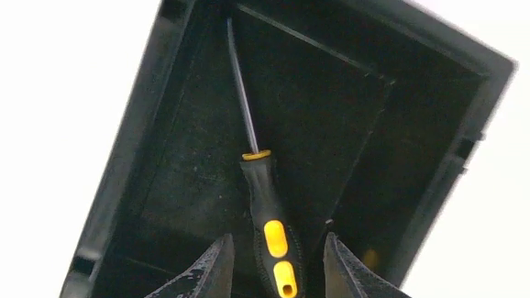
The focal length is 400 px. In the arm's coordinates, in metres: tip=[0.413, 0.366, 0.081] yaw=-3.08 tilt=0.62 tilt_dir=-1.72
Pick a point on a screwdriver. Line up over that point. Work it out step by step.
Screwdriver: pixel (276, 243)
Spot straight below the gripper: (264, 204)
Gap right in the picture ≈ 0.005 m
Gap up in the picture ≈ -0.017 m
Picture right, in the arm's axes = (cos(yaw), sin(yaw)) = (cos(-3.08), sin(-3.08)) = (-0.998, -0.062)
Picture up, in the arm's axes = (-sin(yaw), cos(yaw)) = (0.062, -0.998)
Move = gap right · picture right + gap up · picture up = 0.005 · (-0.998, -0.062) + (-0.017) · (0.062, -0.998) = (-0.006, 0.017) m
Goal = tip + move = (0.413, 0.366) + (-0.006, 0.017) = (0.407, 0.383) m
Distance to move = √((-0.006)² + 0.017²) = 0.018 m
Lined up to begin with (within 0.02 m)? 0.018 < 0.02, so yes
